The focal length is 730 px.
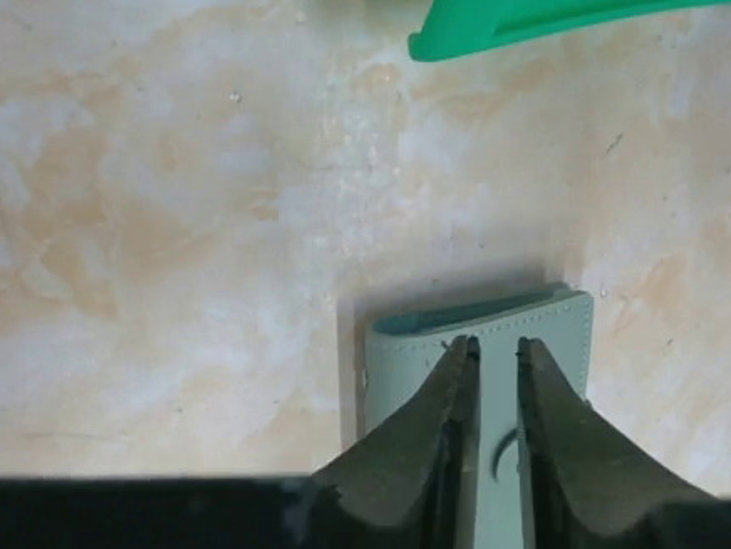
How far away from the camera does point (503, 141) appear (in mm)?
212

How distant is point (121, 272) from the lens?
18.3cm

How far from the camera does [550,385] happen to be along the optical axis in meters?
0.112

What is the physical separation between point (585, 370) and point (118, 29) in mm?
171

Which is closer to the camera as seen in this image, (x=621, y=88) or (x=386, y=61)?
(x=386, y=61)

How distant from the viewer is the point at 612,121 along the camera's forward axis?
0.225m

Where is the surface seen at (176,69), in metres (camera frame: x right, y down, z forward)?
(-0.042, -0.046, 0.173)

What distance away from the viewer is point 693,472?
0.304 metres

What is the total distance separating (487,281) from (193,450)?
0.096 meters

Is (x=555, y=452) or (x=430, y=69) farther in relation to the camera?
(x=430, y=69)

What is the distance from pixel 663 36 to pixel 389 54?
98mm

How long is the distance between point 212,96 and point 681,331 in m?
0.196

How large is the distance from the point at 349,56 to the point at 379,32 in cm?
1.0

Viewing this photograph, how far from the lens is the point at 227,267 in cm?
19.2

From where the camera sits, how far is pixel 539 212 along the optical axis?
0.737ft

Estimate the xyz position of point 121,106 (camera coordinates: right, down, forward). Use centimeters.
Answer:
(-5.3, -3.7, 17.1)

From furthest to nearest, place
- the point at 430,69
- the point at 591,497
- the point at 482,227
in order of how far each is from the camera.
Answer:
1. the point at 482,227
2. the point at 430,69
3. the point at 591,497

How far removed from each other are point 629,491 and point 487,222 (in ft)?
0.497

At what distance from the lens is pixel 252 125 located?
0.600ft

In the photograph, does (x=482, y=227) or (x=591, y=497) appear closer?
(x=591, y=497)

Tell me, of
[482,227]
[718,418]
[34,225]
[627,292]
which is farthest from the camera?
[718,418]

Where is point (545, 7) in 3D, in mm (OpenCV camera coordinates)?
(41, -62, 161)

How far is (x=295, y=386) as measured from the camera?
0.211 meters
